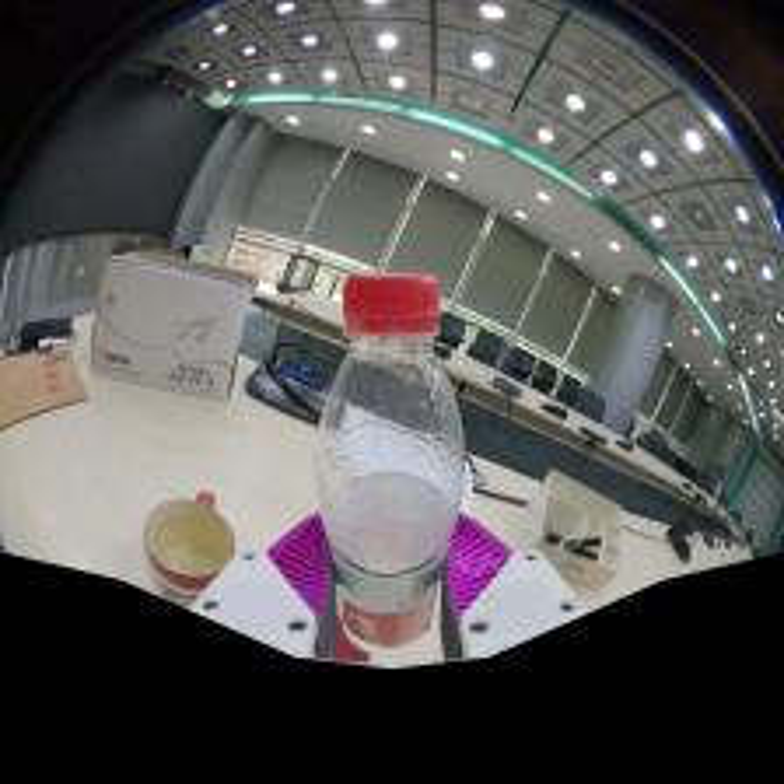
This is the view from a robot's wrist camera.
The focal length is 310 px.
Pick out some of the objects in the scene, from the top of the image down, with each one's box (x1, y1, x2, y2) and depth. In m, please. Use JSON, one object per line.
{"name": "white cardboard box", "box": [91, 252, 256, 399], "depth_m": 0.402}
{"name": "black office chair", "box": [438, 312, 466, 350], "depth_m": 4.689}
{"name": "black office chair", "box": [469, 329, 504, 368], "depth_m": 4.590}
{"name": "black office chair", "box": [504, 346, 536, 382], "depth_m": 5.000}
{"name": "black conference phone", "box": [245, 346, 329, 424], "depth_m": 0.616}
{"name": "black office chair", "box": [532, 360, 556, 396], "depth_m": 5.228}
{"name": "black office chair", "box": [556, 378, 581, 406], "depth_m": 5.284}
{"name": "black office chair", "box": [570, 388, 606, 424], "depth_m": 3.079}
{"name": "white open box", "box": [528, 472, 623, 588], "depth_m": 0.478}
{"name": "red mug", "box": [144, 494, 234, 606], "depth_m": 0.207}

